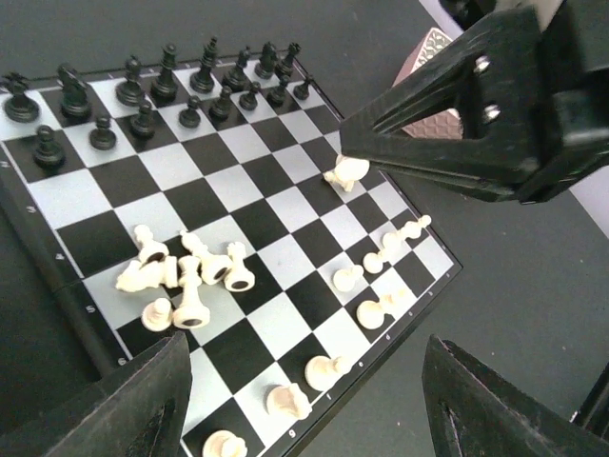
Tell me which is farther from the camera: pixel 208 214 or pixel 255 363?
pixel 208 214

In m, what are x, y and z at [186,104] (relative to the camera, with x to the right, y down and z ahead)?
(-0.090, -0.096, 0.281)

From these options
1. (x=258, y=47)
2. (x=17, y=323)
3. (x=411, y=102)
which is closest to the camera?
(x=411, y=102)

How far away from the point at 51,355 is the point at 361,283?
19.1 cm

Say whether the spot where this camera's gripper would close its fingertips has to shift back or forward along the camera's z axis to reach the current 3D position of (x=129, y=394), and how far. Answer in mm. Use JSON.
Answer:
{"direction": "back", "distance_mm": 30}

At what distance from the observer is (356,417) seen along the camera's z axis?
0.784 feet

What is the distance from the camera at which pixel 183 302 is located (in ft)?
0.655

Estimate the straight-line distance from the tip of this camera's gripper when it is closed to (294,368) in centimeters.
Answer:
13.5

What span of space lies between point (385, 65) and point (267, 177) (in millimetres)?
304

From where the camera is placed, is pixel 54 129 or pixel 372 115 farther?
pixel 54 129

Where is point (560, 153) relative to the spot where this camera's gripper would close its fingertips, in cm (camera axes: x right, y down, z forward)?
(8.4, -5.9, 2.7)

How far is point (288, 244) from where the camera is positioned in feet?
0.859

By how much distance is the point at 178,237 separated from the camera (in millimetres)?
228

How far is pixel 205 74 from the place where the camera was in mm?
285

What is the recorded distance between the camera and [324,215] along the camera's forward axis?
0.950 ft

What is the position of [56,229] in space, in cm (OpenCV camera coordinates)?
(-13.5, 0.0, 19.9)

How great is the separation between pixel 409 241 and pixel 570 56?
212 mm

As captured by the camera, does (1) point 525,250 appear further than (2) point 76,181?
Yes

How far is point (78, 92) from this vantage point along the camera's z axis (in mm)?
228

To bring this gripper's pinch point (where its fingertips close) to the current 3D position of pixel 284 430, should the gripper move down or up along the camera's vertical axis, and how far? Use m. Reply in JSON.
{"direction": "down", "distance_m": 0.076}

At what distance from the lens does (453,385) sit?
7.6 cm

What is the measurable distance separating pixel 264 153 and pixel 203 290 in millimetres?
123

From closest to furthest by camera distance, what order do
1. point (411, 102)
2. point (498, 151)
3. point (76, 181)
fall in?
point (498, 151), point (411, 102), point (76, 181)

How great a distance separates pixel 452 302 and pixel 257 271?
0.188m

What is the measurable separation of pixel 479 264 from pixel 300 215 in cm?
20.7

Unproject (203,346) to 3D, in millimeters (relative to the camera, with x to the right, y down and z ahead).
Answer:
(-57, 63, 205)

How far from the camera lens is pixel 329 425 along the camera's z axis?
0.751ft
